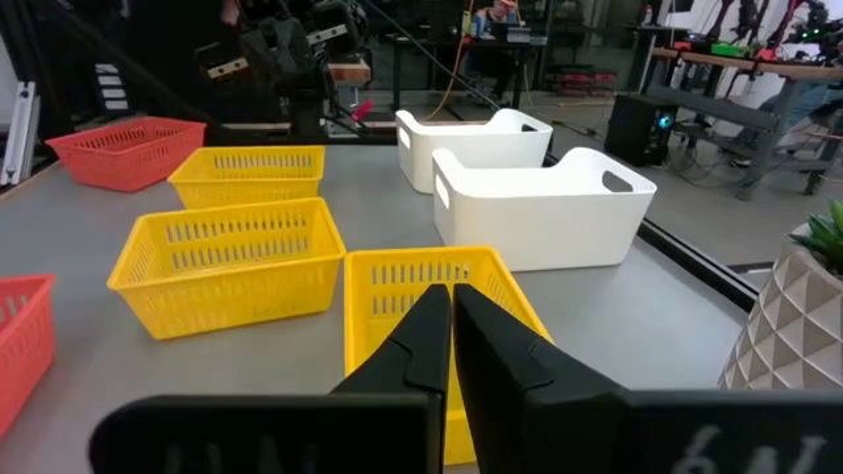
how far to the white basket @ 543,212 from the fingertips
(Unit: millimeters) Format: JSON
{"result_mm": 275}
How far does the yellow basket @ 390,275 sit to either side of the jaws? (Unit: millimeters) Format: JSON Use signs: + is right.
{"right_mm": -31}
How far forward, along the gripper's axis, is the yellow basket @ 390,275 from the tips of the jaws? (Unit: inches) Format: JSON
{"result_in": 7}
